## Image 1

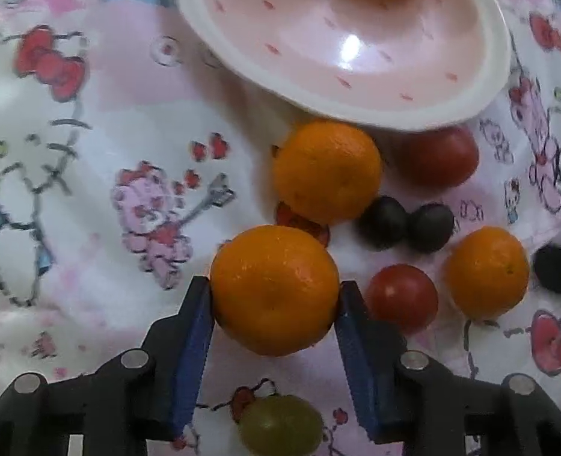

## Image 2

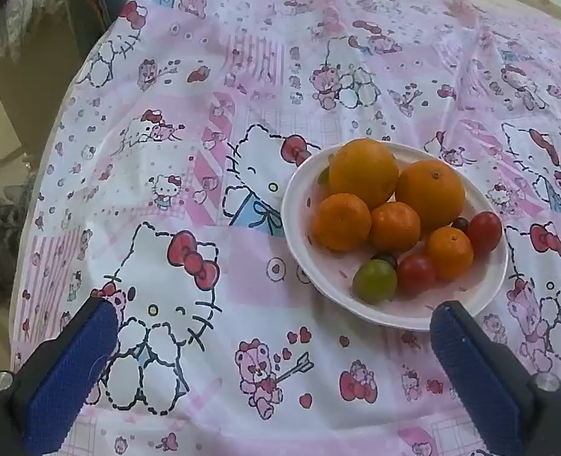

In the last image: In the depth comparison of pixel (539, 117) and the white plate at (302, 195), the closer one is the white plate at (302, 195).
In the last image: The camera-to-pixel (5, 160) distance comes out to 1.002 m.
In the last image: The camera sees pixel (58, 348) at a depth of 0.077 m.
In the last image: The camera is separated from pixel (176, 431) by 0.187 m.
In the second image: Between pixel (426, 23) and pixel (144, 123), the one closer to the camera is pixel (144, 123).
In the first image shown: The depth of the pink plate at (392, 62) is 0.184 m.
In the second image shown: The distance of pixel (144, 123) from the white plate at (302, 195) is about 0.173 m.
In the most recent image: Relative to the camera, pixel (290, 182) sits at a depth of 0.305 m.
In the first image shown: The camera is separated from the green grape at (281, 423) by 0.125 m.
